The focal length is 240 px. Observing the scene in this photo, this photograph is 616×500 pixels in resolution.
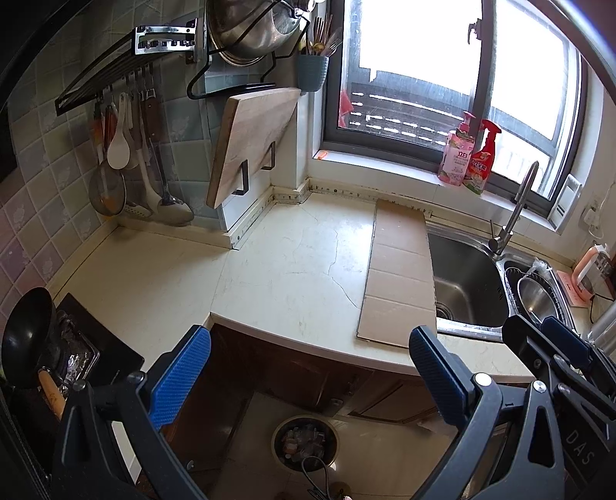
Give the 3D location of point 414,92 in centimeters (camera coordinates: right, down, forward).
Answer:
(37.5, -58.4, 60.4)

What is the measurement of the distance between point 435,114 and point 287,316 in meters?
0.821

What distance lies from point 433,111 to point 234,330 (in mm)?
915

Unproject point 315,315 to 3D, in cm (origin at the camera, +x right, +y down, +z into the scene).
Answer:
(1.8, 10.4, 43.5)

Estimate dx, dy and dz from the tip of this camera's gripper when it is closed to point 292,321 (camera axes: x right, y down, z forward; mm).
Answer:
(-25, 78, 294)

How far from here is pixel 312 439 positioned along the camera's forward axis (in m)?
0.738

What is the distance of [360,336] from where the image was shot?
0.397 m

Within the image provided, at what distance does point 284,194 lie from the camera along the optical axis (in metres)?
0.717

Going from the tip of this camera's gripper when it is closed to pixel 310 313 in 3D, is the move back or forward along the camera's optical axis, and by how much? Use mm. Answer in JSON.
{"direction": "forward", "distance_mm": 307}

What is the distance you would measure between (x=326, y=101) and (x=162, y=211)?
65.2 cm

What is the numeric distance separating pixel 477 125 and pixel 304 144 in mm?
602

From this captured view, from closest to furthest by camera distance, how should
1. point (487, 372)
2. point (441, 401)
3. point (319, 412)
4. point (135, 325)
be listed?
point (441, 401), point (487, 372), point (135, 325), point (319, 412)

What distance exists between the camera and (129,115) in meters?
0.324

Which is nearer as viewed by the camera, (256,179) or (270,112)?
(270,112)

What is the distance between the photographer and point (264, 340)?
0.457 m

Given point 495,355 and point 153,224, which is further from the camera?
point 153,224

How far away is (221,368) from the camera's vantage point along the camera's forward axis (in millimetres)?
554

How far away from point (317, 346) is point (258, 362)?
0.873 ft

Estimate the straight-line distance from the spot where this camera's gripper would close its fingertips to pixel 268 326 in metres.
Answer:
0.304

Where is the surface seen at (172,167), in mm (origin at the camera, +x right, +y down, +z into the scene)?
(-302, -210, 443)

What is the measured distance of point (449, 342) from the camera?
1.260 feet

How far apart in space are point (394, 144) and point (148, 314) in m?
0.910

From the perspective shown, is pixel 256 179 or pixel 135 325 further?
pixel 256 179

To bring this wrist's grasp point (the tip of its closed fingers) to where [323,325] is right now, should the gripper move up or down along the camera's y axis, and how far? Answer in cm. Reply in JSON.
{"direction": "down", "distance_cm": 8.5}

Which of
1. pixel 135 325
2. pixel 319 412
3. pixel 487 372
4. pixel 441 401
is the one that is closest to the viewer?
pixel 441 401

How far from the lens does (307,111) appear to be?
23.85 inches

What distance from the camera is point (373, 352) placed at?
1.247ft
